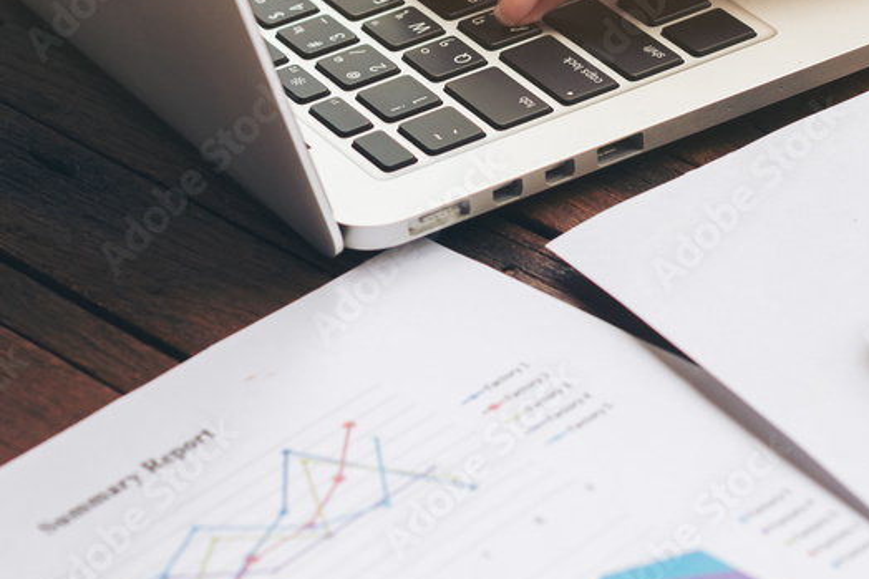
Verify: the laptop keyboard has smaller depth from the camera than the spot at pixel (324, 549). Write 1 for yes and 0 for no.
0
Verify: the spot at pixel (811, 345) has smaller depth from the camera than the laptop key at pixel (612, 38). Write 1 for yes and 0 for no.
1
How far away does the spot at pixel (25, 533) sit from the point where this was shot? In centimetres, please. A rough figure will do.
53
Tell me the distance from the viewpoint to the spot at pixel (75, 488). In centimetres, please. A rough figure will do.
54
